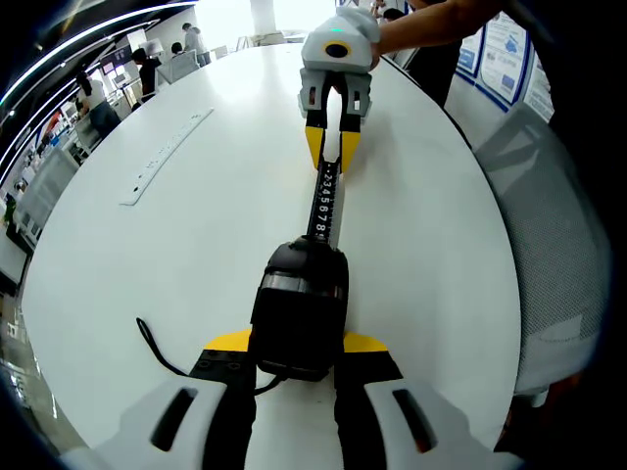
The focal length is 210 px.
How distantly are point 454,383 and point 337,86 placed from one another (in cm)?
36.0

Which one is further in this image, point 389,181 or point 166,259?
point 389,181

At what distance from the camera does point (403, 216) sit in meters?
0.217

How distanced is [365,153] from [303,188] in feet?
0.381

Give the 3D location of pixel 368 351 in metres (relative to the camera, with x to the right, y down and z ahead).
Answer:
(0.030, 0.051, 0.086)

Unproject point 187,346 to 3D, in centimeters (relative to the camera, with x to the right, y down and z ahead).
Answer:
(-10.9, 9.6, 15.2)

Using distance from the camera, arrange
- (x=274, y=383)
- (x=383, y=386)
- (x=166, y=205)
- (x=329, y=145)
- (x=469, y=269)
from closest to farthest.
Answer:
(x=383, y=386)
(x=274, y=383)
(x=469, y=269)
(x=166, y=205)
(x=329, y=145)

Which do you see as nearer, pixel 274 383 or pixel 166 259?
pixel 274 383

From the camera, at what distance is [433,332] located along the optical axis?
6.06 inches

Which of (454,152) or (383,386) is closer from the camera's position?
(383,386)

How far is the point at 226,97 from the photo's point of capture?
0.427 m

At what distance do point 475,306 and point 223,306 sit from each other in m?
0.257

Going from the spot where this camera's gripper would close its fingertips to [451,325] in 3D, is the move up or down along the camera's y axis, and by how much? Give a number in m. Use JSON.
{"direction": "down", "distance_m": 0.023}

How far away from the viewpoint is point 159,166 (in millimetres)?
286

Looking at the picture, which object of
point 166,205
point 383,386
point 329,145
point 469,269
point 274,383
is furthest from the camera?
point 329,145

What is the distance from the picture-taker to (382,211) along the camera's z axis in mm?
221

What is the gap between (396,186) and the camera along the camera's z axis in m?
0.239

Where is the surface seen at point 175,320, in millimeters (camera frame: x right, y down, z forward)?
(-127, 76, 164)

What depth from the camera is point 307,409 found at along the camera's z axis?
0.127 meters

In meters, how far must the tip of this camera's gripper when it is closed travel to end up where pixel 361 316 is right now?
0.067

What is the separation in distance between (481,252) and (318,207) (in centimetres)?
21.1

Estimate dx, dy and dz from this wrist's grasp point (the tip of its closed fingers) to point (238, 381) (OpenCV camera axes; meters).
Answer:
(-0.030, -0.005, -0.051)

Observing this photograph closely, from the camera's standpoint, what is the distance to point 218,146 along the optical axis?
11.66 inches

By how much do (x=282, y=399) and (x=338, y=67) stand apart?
1.096 feet

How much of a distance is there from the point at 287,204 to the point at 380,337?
0.165m

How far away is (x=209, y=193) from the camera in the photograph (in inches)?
9.51

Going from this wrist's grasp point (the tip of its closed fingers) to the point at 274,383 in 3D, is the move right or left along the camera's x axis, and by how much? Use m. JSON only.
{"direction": "left", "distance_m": 0.028}
